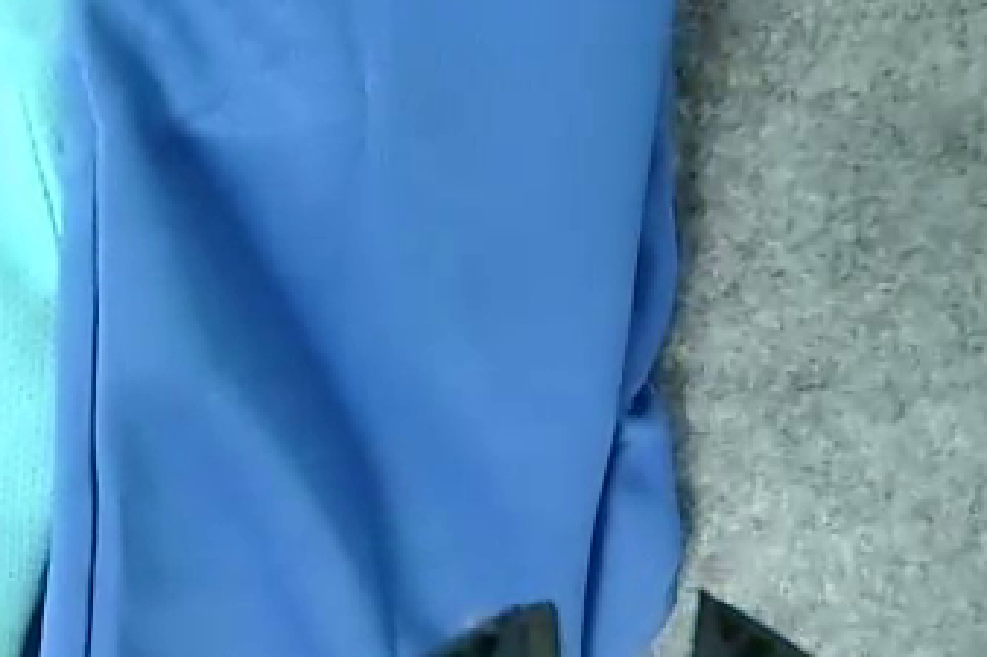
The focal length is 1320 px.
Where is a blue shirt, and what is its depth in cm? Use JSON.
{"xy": [369, 258], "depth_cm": 18.4}
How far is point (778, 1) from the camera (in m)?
0.226
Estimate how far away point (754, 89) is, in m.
0.229
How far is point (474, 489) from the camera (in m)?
0.206
